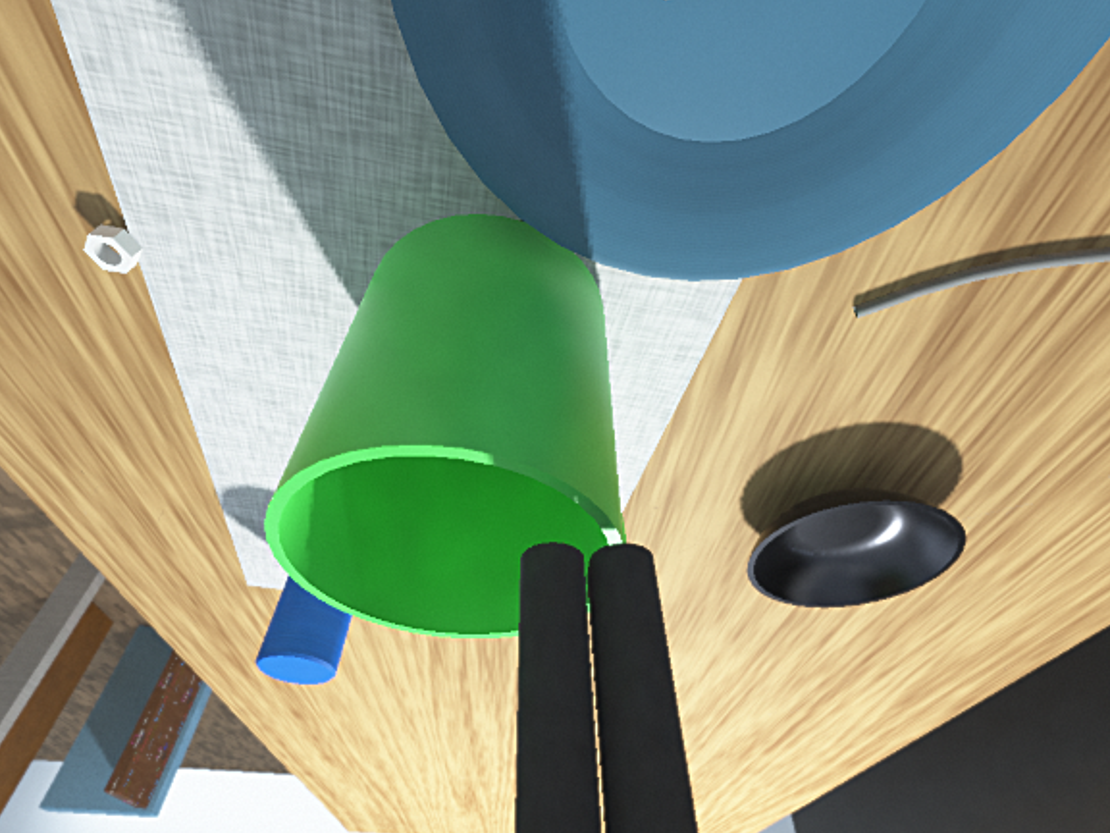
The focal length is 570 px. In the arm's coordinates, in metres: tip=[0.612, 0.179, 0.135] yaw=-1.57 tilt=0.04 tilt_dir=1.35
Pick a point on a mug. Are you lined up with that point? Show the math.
Mug: pixel (455, 382)
Where the gripper would land: (577, 296)
Error right in the image ≈ -0.029 m
Error up in the image ≈ 0.026 m, after correcting for the viewing angle (in raw pixels, the point is below the landing spot)
Image right, in the arm's axes = (cos(yaw), sin(yaw)) = (cos(-1.57), sin(-1.57)) = (0.001, -1.000)
Image up, in the arm's axes = (-sin(yaw), cos(yaw)) = (1.000, 0.001)
Move = error right × image right + error up × image up = -0.029 × (0.001, -1.000) + 0.026 × (1.000, 0.001) = (0.026, 0.029) m
New position = tip + move = (0.612, 0.179) + (0.026, 0.029) = (0.638, 0.208) m
Length of the move = √(0.026² + 0.029²) = 0.039 m
Lined up (within 0.02 m)? 0.039 ≥ 0.02, so no
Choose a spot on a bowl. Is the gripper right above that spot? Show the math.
Bowl: pixel (854, 548)
Where the gripper would land: (577, 296)
Error right in the image ≈ 0.153 m
Error up in the image ≈ -0.149 m
Image right, in the arm's axes = (cos(yaw), sin(yaw)) = (cos(-1.57), sin(-1.57)) = (0.001, -1.000)
Image up, in the arm's axes = (-sin(yaw), cos(yaw)) = (1.000, 0.001)
Move = error right × image right + error up × image up = 0.153 × (0.001, -1.000) + (-0.149) × (1.000, 0.001) = (-0.149, -0.153) m
New position = tip + move = (0.612, 0.179) + (-0.149, -0.153) = (0.463, 0.026) m
Length of the move = √((-0.149)² + (-0.153)²) = 0.214 m
Lined up (within 0.02 m)? 0.214 ≥ 0.02, so no
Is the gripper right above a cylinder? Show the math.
Cylinder: pixel (303, 639)
Where the gripper would land: (577, 296)
Error right in the image ≈ -0.124 m
Error up in the image ≈ -0.172 m
Image right, in the arm's axes = (cos(yaw), sin(yaw)) = (cos(-1.57), sin(-1.57)) = (0.001, -1.000)
Image up, in the arm's axes = (-sin(yaw), cos(yaw)) = (1.000, 0.001)
Move = error right × image right + error up × image up = -0.124 × (0.001, -1.000) + (-0.172) × (1.000, 0.001) = (-0.172, 0.124) m
New position = tip + move = (0.612, 0.179) + (-0.172, 0.124) = (0.440, 0.303) m
Length of the move = √((-0.172)² + 0.124²) = 0.212 m
Lined up (within 0.02 m)? 0.212 ≥ 0.02, so no
